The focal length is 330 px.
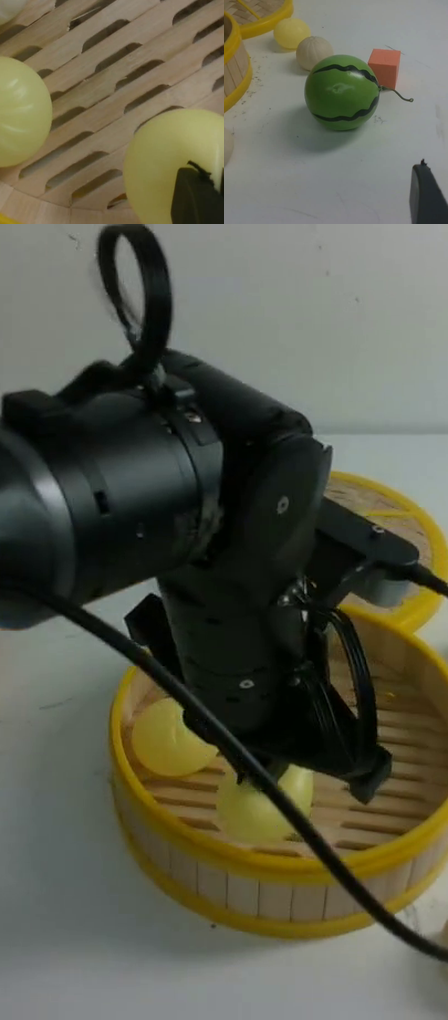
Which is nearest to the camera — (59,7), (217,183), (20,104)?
(217,183)

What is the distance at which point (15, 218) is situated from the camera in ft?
0.52

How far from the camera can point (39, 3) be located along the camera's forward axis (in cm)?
18.1

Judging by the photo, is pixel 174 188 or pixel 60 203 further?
pixel 60 203

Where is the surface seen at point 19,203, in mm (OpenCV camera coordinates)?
(-50, 50, 177)

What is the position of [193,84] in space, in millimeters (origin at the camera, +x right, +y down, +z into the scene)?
(45, -15, 193)

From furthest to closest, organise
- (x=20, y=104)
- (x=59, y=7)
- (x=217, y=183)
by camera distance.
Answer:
(x=59, y=7) > (x=20, y=104) > (x=217, y=183)

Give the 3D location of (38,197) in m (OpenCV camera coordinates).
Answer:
(-0.043, 0.050, 0.192)

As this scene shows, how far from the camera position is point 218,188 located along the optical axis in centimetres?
10.7

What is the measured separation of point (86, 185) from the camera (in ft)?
0.64

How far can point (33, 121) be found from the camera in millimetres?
156

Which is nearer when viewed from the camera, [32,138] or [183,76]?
[32,138]

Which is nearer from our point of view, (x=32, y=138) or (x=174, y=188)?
(x=174, y=188)

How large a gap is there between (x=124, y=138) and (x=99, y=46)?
53mm

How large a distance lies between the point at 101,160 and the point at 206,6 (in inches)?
4.03

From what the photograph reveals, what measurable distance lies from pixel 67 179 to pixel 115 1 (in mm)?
104

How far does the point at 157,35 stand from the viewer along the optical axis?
7.41 inches

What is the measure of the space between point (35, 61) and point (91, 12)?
0.04 m

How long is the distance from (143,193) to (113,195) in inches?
2.70

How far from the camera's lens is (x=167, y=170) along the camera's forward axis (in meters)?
0.12

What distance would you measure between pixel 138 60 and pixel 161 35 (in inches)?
0.73

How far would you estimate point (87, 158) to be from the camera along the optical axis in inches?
7.64

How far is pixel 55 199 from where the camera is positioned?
0.19m
